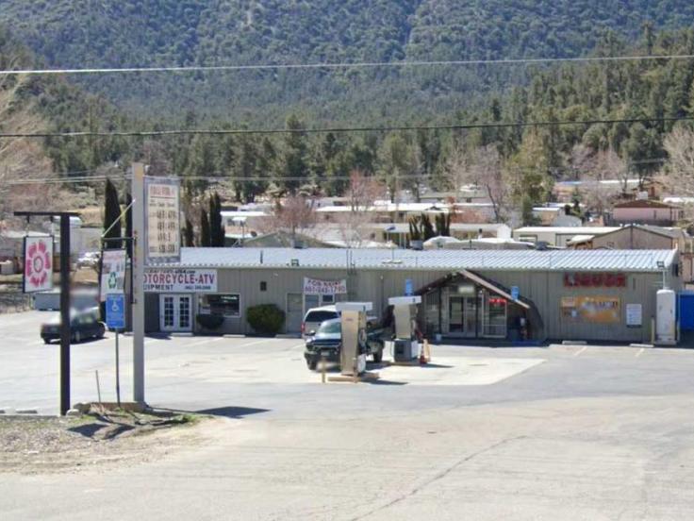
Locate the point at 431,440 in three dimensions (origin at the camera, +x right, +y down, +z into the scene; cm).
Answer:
(154, 327, 2125)

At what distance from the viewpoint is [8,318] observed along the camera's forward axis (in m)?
59.5

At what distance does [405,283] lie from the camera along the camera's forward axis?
50.8 metres

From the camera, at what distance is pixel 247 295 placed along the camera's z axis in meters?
52.9

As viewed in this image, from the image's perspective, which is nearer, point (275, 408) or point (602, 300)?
point (275, 408)

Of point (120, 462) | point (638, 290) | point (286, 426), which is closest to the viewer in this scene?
point (120, 462)

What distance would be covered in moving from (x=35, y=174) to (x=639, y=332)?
146 ft

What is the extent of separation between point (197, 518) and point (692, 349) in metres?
34.1

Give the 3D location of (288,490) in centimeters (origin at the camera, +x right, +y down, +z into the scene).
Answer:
(-81, 317, 1615)

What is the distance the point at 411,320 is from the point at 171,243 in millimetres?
13998

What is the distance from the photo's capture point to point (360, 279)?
5166cm

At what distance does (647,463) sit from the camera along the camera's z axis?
18589mm

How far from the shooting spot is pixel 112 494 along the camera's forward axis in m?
16.2

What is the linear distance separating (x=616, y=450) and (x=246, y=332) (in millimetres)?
33834

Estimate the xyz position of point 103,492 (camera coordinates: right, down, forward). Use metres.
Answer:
(-3.40, 3.23, 16.39)

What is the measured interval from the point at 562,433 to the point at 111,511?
10247mm

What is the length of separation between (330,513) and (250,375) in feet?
72.5

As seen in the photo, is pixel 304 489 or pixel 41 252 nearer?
pixel 304 489

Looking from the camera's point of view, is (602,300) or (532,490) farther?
(602,300)

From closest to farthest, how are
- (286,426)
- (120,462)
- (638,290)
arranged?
1. (120,462)
2. (286,426)
3. (638,290)

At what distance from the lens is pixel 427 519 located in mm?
14136

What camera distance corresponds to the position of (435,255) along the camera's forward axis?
2172 inches

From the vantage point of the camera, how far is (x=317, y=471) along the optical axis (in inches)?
698
